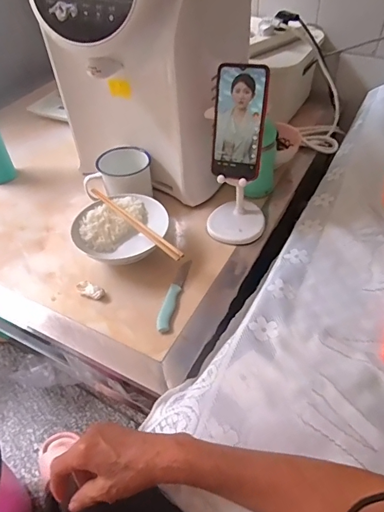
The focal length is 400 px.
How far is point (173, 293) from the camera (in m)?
0.60
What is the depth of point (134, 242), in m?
0.63
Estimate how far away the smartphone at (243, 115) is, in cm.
59.5
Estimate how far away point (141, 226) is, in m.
0.62
